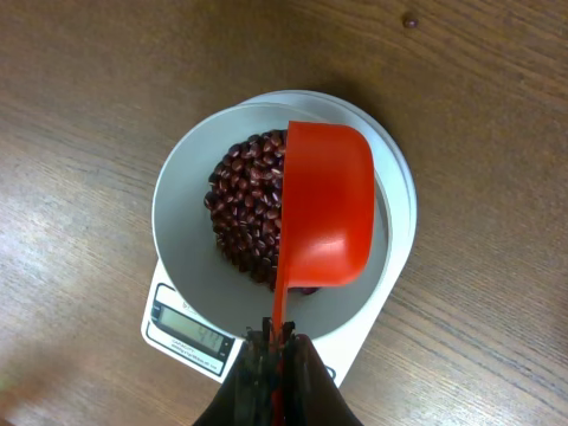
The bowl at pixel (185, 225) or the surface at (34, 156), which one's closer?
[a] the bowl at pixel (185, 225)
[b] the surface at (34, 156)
[a] the bowl at pixel (185, 225)
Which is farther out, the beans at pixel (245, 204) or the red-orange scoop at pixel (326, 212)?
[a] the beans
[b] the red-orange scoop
[a] the beans
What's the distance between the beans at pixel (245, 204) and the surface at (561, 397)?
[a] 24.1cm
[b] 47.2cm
[a] 24.1cm
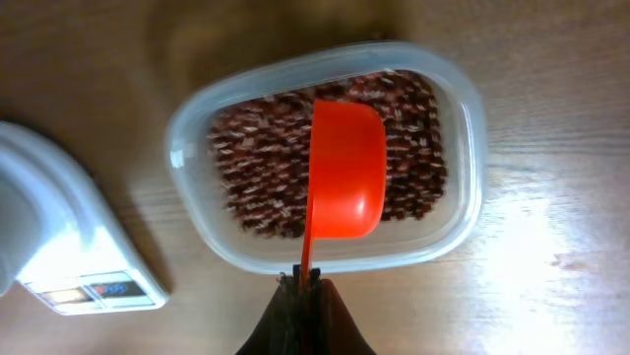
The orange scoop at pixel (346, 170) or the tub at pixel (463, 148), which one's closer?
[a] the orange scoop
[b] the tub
[a] the orange scoop
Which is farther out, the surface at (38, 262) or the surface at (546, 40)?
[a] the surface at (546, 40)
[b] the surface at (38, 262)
[b] the surface at (38, 262)
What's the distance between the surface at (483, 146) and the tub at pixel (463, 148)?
0.9cm
